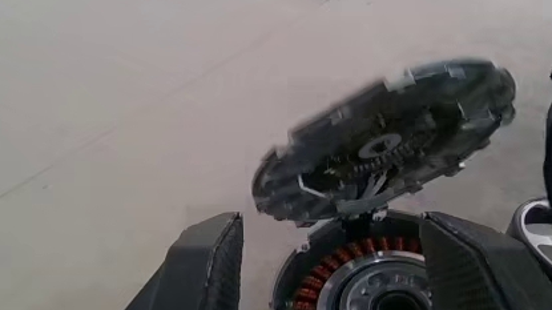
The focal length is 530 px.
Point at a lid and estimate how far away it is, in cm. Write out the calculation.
Pixel: (407, 132)
Opposite edges: (256, 202), (514, 82)
Size in the image = sqrt((514 - 256)**2 + (202 - 82)**2) = 285 px
Physical size ~ 8.0 cm
Distance = focal length * physical size / size in the image = 530 * 8.0 / 285 = 14.9 cm
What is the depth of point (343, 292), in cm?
19.2
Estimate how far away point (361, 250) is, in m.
0.20
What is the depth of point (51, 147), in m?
0.31
